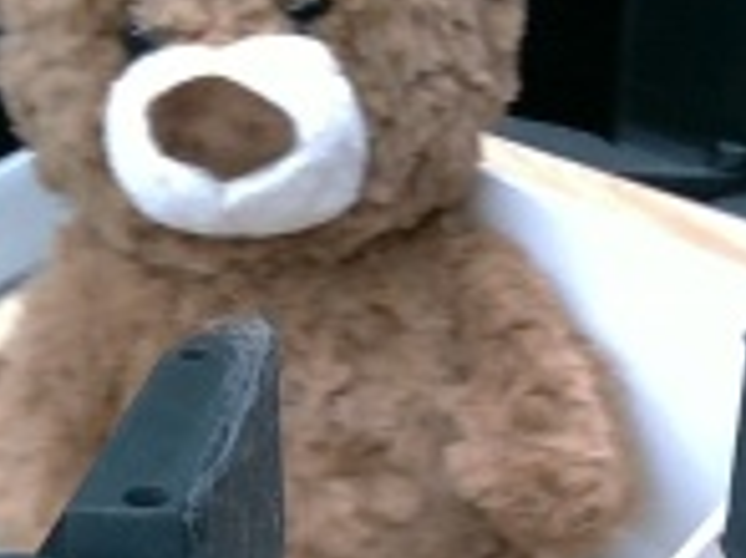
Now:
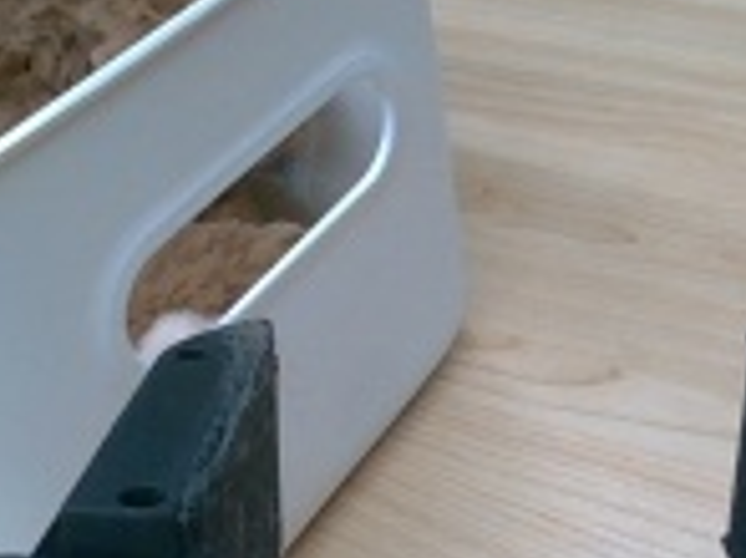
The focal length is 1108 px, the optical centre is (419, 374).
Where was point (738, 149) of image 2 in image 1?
out of view
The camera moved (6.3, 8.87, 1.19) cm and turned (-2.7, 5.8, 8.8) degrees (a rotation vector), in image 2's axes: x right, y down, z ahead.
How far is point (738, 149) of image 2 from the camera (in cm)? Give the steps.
Match in image 1: out of view, so can't triangulate
Estimated depth ≈ 38.2 cm
